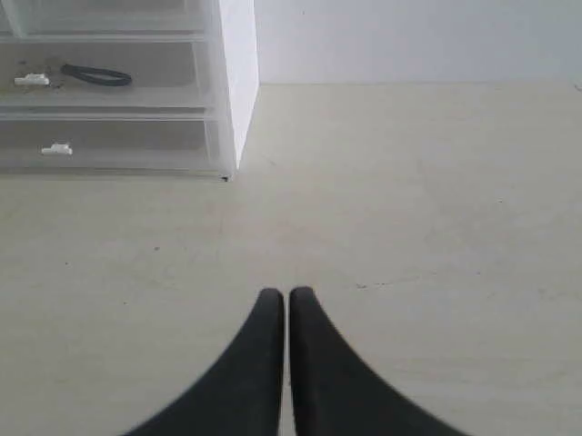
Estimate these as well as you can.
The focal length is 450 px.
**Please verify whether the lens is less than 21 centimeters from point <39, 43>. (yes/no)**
no

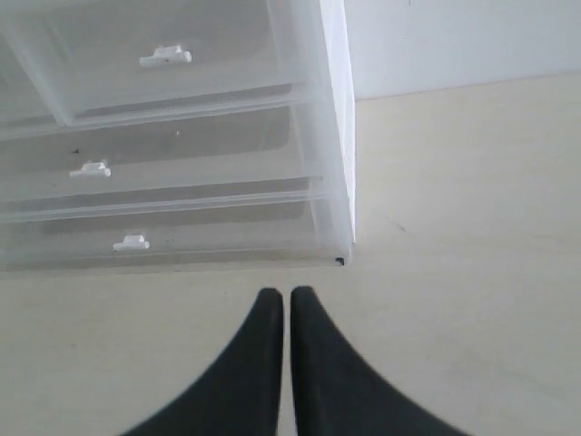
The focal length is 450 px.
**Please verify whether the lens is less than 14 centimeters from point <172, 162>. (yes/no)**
no

